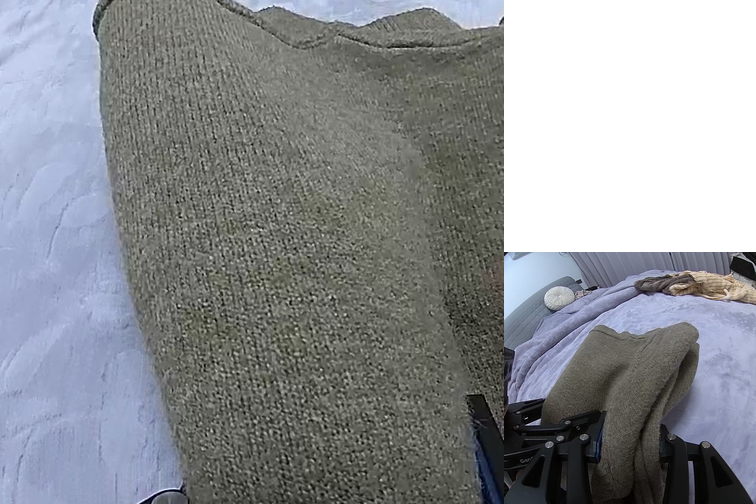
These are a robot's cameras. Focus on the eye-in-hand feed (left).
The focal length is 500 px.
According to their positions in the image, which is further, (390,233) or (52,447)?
(52,447)

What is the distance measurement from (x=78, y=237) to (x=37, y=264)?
2.3 centimetres

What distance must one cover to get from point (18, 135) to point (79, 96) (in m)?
0.04

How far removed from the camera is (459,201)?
127 mm

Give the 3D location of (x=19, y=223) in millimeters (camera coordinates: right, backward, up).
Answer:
(-116, -228, 15)

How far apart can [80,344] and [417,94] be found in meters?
0.16

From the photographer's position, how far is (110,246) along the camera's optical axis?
221 millimetres

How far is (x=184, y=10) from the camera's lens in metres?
0.14

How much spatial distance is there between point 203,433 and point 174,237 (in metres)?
0.04

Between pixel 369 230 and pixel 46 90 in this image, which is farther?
pixel 46 90

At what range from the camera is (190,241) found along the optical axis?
0.301 feet

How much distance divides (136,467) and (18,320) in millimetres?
83

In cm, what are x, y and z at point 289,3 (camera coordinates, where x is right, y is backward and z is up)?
(1.8, -31.8, 17.2)

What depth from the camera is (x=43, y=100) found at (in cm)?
27.3

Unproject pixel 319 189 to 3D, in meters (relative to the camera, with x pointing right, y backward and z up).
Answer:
(0.014, -0.103, 0.013)

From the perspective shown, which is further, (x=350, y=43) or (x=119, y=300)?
(x=119, y=300)

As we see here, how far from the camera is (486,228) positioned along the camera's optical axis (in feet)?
0.39

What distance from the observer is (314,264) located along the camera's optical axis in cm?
8.9

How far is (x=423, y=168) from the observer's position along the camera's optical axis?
137 mm

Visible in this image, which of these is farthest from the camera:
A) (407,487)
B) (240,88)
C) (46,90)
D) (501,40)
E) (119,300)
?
(46,90)

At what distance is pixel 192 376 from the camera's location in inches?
3.16

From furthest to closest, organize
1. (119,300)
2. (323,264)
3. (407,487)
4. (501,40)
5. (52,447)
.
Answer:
(119,300)
(52,447)
(501,40)
(323,264)
(407,487)
